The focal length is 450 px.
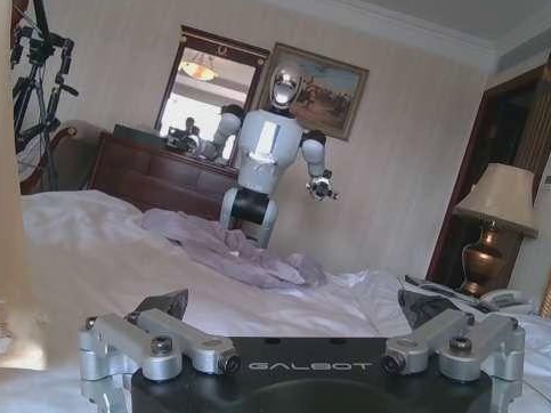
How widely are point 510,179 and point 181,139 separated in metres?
1.678

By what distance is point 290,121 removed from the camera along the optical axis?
2.091 meters

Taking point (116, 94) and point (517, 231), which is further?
point (116, 94)

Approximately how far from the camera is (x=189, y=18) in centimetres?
363.5

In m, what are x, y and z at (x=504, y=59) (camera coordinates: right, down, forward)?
(1.780, -1.141, 3.430)

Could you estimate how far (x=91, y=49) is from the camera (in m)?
3.646

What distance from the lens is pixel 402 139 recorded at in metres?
3.676

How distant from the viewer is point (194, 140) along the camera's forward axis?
6.638 feet

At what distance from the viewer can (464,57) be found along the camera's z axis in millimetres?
3634

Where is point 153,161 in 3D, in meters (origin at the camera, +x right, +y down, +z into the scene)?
(-0.879, -0.327, 3.210)

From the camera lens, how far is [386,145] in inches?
144.91

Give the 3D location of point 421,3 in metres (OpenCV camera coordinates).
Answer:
(1.106, -1.536, 3.336)

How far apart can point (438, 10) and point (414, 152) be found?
3.600ft

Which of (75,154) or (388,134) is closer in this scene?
(75,154)

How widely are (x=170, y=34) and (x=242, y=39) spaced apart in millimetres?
594

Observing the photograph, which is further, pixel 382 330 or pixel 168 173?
pixel 168 173

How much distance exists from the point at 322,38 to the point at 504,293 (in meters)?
2.455

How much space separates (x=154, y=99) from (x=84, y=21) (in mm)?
876

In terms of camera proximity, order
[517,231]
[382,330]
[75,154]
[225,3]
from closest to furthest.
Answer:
[382,330]
[517,231]
[75,154]
[225,3]

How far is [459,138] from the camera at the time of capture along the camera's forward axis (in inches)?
144.14

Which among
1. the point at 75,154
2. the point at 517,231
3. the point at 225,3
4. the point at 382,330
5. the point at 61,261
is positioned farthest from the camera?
the point at 225,3

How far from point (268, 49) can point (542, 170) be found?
2.212 meters

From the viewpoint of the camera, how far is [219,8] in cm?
363.0
